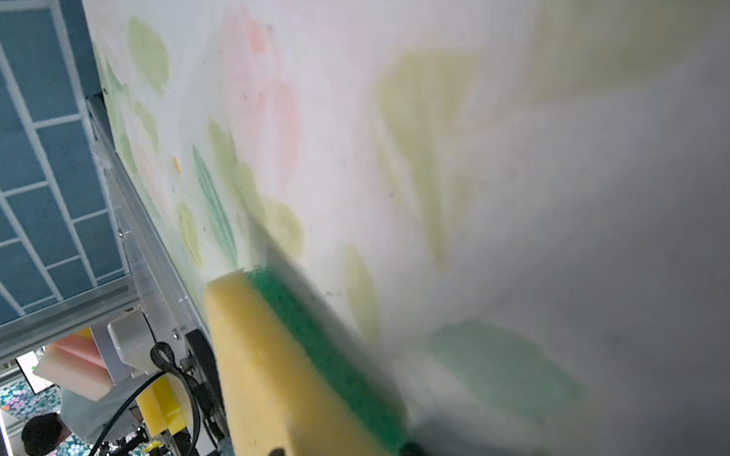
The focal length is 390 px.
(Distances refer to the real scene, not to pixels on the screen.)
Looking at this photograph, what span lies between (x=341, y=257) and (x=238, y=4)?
57 millimetres

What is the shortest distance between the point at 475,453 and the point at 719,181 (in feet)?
0.191

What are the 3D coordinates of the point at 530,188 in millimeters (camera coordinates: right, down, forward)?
(20, -4, 50)

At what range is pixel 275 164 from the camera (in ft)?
0.318

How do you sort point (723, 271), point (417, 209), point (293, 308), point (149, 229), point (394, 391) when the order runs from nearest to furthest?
1. point (723, 271)
2. point (417, 209)
3. point (394, 391)
4. point (293, 308)
5. point (149, 229)

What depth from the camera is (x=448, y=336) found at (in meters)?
0.069

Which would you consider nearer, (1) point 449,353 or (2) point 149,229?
(1) point 449,353

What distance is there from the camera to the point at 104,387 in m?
0.602

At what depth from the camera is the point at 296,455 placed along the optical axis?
83 mm

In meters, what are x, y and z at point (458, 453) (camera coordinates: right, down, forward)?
(0.018, 0.042, 0.078)

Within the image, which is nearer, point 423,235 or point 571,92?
point 571,92

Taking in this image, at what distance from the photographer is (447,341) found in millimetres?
70

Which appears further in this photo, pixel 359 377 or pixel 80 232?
pixel 80 232

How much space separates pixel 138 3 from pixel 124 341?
0.517m

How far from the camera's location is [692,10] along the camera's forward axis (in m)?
0.035

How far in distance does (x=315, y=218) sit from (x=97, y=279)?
1.755ft

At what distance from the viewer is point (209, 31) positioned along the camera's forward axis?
0.102m

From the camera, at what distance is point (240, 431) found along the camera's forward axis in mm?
128

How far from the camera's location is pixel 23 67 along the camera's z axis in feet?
0.891

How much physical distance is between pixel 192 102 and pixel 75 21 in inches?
9.15

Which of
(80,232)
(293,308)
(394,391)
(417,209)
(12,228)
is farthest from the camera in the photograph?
(80,232)

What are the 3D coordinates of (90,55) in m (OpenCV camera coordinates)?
(-0.214, -0.125, 0.296)

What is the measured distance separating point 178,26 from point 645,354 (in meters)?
0.132
